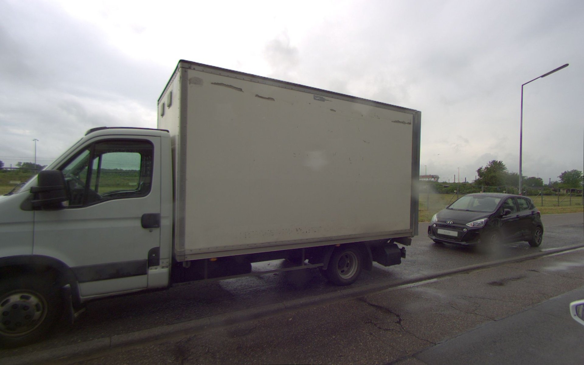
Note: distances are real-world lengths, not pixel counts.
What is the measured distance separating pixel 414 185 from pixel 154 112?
15.3 ft

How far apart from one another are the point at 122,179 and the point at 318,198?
2.54m

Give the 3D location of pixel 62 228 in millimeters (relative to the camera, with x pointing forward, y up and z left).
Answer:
(2981, -417, 2305)

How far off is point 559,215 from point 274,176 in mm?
21529

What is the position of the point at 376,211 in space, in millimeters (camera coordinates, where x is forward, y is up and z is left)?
(5071, -439, -1388)

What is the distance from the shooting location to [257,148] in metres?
3.91

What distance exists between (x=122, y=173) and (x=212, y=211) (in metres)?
1.05

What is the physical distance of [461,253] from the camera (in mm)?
7494

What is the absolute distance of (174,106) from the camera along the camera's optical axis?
3.40 meters

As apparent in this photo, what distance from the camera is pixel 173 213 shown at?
11.2 feet

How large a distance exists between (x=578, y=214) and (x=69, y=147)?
1034 inches

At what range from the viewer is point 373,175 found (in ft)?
16.4

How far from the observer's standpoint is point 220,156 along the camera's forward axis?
3.66 metres

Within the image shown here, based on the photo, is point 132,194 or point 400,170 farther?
point 400,170

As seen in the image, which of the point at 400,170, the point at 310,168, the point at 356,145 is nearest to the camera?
the point at 310,168

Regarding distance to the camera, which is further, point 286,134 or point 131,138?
point 286,134

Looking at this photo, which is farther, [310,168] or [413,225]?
[413,225]

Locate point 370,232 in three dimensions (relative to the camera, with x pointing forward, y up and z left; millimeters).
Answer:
(5031, -772, -1287)

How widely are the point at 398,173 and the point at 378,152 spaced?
623mm

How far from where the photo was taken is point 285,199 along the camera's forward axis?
13.6 feet

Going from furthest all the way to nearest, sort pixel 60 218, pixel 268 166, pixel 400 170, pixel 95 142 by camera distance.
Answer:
pixel 400 170 → pixel 268 166 → pixel 95 142 → pixel 60 218

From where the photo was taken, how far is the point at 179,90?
3.45m

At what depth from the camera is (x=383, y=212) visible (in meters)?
5.17
